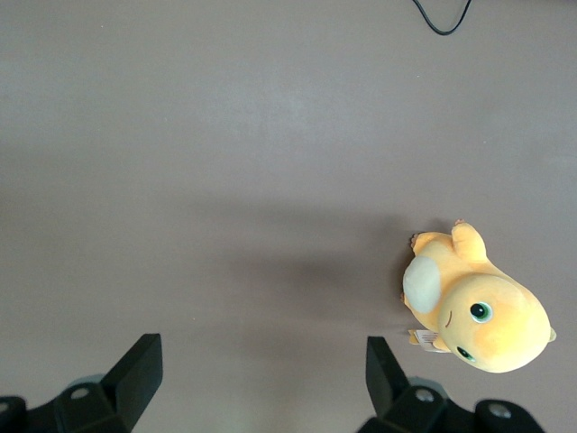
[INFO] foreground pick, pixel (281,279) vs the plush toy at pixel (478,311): The plush toy at pixel (478,311).
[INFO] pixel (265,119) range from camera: 54.7 cm.
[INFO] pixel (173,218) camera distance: 57.8 cm.
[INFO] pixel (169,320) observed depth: 61.4 cm.
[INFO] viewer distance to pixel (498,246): 58.3 cm.
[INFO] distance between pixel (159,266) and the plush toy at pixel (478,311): 47.7 cm.
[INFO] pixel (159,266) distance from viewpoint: 59.5 cm.
